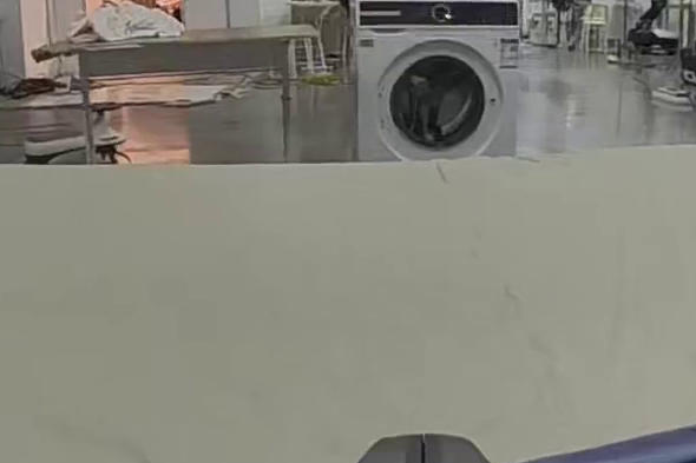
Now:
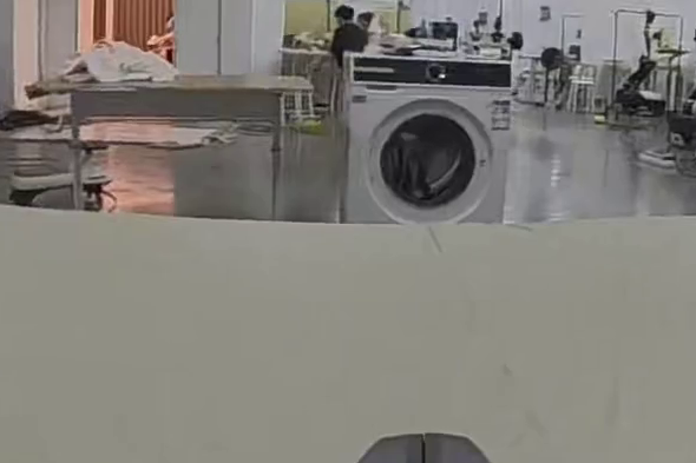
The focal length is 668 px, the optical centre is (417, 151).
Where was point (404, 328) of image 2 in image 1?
[410, 260]
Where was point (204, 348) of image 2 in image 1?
[211, 287]
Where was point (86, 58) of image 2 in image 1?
[92, 18]
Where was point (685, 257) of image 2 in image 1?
[695, 186]
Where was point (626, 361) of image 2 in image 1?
[634, 286]
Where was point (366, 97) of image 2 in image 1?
[373, 41]
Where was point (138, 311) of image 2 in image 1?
[146, 256]
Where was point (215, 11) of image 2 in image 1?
out of view
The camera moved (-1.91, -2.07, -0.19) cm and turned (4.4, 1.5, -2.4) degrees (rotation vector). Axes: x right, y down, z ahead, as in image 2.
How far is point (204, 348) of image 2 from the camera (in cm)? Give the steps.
In image 1: (211, 287)
Lens distortion: too large to triangulate
Depth: about 68.0 cm
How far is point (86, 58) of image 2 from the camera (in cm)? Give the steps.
In image 1: (92, 18)
Lens distortion: too large to triangulate
Depth: about 215.9 cm
